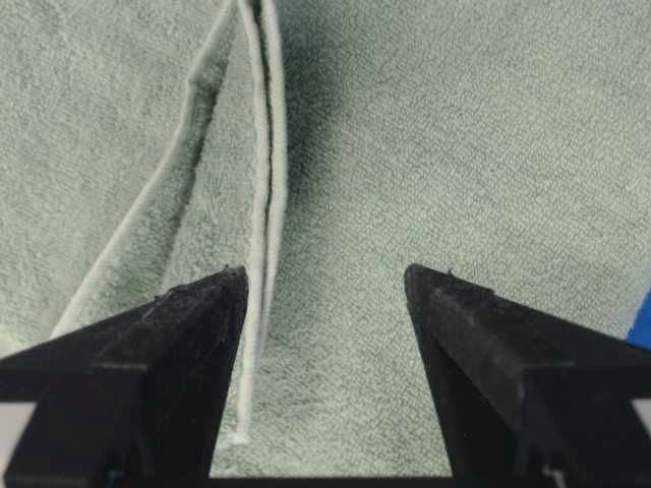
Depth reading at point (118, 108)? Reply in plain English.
Point (118, 108) has a depth from the camera of 0.275 m.
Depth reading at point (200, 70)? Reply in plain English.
Point (200, 70) has a depth from the camera of 0.267 m.
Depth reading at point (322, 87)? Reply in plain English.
Point (322, 87) has a depth from the camera of 0.268 m.
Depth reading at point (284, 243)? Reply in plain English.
Point (284, 243) has a depth from the camera of 0.271 m.
